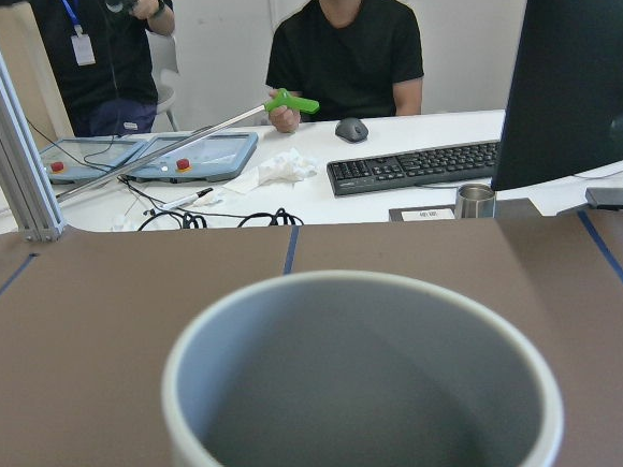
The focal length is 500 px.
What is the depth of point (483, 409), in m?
0.131
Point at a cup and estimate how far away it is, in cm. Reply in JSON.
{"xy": [328, 367], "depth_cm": 15.3}
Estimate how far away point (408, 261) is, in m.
0.649
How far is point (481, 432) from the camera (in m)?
0.132
